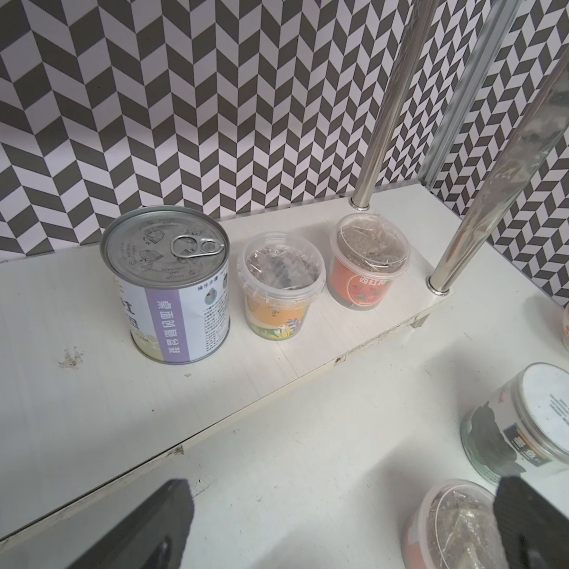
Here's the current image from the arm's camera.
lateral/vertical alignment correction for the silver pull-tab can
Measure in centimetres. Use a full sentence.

Centering the claw on the silver pull-tab can means moving it 9.7 cm left and 1.2 cm up.

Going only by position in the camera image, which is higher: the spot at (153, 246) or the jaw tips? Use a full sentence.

The spot at (153, 246) is higher in the camera image.

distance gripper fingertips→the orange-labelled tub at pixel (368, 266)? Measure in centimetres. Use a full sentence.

Right now, the orange-labelled tub is 21.5 cm from the gripper tips.

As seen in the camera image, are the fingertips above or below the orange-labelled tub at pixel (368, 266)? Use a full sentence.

In the camera image, the fingertips are below the orange-labelled tub at pixel (368, 266).

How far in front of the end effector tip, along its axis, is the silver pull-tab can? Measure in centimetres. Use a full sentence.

The remaining forward travel before the fingers are even with the silver pull-tab can is 11.3 cm.

